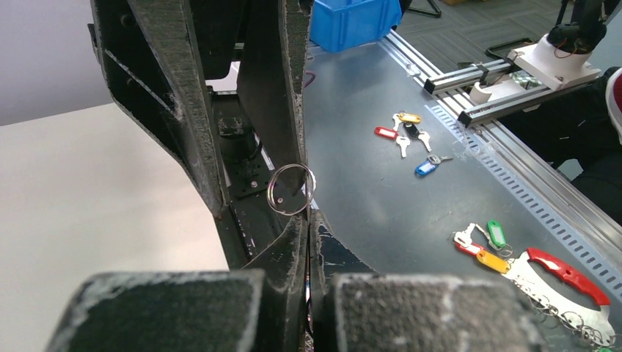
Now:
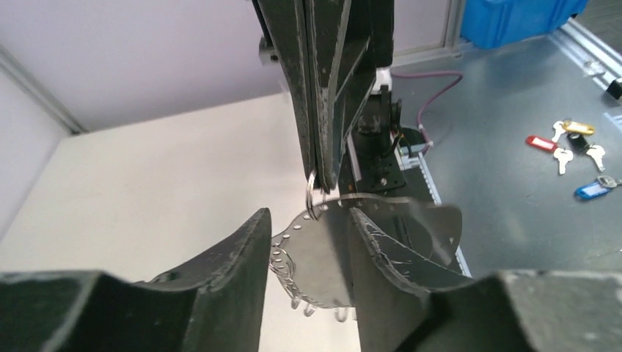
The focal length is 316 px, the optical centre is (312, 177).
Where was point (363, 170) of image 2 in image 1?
[231, 175]
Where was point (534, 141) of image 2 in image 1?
[380, 131]
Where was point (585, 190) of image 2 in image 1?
[421, 168]
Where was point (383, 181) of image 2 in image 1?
[253, 184]
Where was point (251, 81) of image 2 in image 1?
[85, 87]
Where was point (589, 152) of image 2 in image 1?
[419, 137]
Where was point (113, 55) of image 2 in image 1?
out of view
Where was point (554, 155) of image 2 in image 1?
[396, 141]
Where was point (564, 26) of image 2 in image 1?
[388, 35]
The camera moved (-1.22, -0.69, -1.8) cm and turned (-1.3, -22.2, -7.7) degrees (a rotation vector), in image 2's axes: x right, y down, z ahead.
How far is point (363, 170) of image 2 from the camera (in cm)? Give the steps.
Match in image 1: (231, 175)
Lens distortion: small
Corrected for the turn = (231, 175) rotated by (1.3, 22.2, 7.7) degrees = (357, 165)
Disparity in x = 357 - 363 = -6 px, too small to triangulate
Depth ≈ 57.5 cm
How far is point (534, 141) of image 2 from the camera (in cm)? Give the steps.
Match in image 1: (380, 131)
Lens distortion: small
Corrected for the turn = (380, 131) rotated by (1.3, 22.2, 7.7) degrees = (536, 135)
Disparity in y = 135 - 141 = -6 px, too small to triangulate
Depth ≈ 55.3 cm
